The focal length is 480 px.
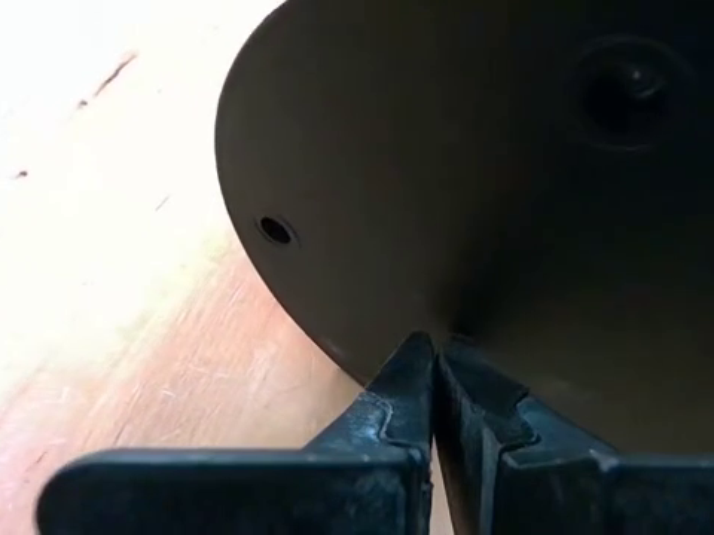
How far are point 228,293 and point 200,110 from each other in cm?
7.7

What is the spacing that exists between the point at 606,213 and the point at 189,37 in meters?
0.196

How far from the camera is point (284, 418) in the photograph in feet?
0.521

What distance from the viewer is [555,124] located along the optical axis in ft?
0.212

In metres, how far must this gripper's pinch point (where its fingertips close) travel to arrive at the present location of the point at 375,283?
0.022

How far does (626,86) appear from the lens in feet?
0.187

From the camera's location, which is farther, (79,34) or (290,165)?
(79,34)

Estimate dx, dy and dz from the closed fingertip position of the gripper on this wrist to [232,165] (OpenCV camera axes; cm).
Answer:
(-4.6, -4.3, 0.2)

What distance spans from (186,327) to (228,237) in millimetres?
36

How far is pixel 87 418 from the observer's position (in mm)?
148

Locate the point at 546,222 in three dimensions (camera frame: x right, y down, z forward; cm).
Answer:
(3.1, -0.7, 7.6)

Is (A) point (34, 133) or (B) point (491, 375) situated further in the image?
(A) point (34, 133)

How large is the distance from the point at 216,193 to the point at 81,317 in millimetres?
61

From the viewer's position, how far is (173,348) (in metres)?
0.160

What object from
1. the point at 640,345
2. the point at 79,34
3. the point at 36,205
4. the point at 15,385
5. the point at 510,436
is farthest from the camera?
the point at 79,34

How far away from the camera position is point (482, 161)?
75 mm

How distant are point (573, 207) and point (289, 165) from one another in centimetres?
5.6

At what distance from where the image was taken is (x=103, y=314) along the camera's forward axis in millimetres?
160

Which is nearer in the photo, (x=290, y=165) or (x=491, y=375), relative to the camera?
(x=491, y=375)

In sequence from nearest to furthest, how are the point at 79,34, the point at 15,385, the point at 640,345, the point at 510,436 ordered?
the point at 510,436 → the point at 640,345 → the point at 15,385 → the point at 79,34

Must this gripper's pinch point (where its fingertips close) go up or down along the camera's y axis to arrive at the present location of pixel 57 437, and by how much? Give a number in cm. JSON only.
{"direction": "down", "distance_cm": 3.0}

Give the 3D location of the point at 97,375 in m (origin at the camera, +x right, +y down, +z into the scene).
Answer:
(-0.080, 0.033, 0.153)

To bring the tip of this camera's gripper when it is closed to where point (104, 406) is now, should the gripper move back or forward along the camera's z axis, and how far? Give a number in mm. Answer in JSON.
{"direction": "forward", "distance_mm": 42}

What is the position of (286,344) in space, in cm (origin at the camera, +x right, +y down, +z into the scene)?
(-2.4, 2.6, 16.8)

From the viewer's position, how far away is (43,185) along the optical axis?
6.78 inches

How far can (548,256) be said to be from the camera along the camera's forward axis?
8.0 centimetres

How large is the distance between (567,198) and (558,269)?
0.015m
